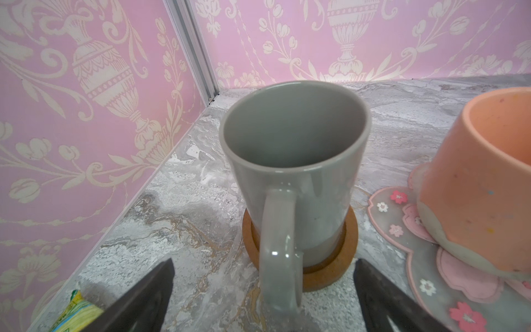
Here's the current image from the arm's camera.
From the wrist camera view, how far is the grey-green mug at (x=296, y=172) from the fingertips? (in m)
0.053 meters
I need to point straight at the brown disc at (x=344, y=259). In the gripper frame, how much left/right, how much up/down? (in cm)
6.6 centimeters right and 4.6 centimeters down
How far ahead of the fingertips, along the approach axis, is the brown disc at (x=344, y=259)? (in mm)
40 millimeters
